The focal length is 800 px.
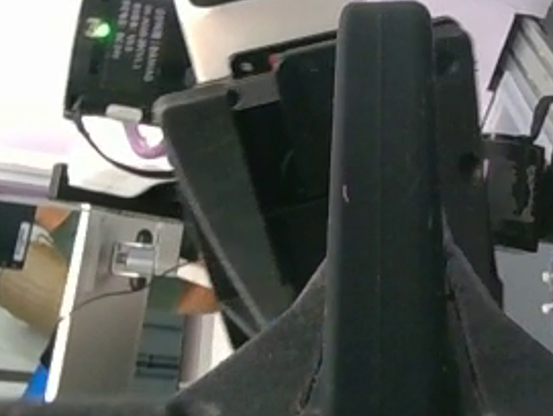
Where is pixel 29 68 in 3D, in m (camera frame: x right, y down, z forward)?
(-0.251, -0.146, 0.867)

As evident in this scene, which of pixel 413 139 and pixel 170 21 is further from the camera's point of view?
pixel 170 21

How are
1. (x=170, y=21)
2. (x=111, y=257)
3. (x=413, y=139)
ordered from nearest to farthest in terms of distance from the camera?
(x=413, y=139) < (x=170, y=21) < (x=111, y=257)

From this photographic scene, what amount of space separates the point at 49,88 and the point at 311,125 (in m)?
0.69

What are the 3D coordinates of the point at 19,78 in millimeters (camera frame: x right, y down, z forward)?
(-263, -136, 875)

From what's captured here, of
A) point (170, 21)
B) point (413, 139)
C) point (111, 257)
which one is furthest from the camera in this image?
point (111, 257)

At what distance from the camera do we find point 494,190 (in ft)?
1.82

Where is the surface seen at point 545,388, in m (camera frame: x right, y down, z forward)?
(0.026, 0.018, 0.077)

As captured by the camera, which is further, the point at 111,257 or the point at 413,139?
the point at 111,257

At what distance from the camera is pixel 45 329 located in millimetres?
3474

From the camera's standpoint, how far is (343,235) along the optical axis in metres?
0.09

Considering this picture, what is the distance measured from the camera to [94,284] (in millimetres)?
1094

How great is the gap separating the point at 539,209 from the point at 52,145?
1.837 ft

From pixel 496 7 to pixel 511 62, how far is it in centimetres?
6.4

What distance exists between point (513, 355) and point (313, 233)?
157 millimetres

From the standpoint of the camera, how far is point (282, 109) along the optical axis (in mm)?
246

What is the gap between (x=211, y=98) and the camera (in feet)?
0.77

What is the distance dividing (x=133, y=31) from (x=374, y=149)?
0.24 meters

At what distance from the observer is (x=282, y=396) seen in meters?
0.08

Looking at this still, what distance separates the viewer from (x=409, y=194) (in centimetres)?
8.9

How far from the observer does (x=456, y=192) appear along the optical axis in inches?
9.23

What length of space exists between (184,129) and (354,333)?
16.4 centimetres
